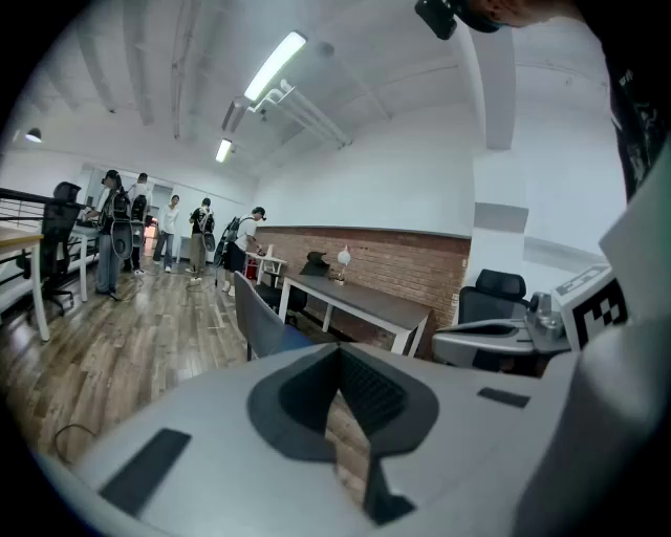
sensor-to-spot at (438, 141) distance - 1.22 metres
camera depth of the chair located at (257, 320) - 0.62 metres
true distance the chair located at (257, 320) to the spot at (438, 141) - 2.18 metres
lens-to-spot at (341, 337) distance - 1.88 metres
distant one of the spot at (218, 308), the spot at (408, 144) - The spot at (218, 308)
depth at the spot at (473, 241) - 0.97 metres
the spot at (334, 321) depth from viewpoint - 1.97 metres
viewer distance to the spot at (454, 291) - 1.18 metres
